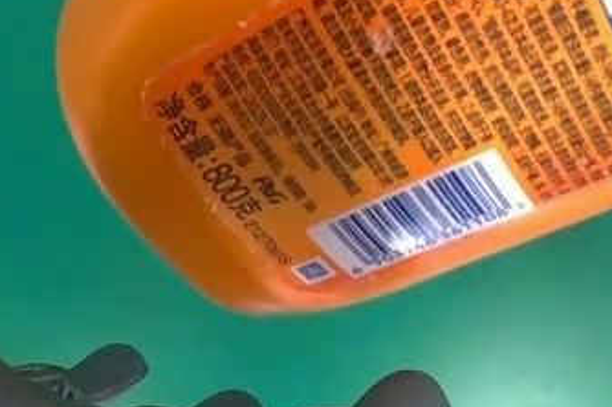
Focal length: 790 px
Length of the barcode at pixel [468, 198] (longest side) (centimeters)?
3.4 centimeters.

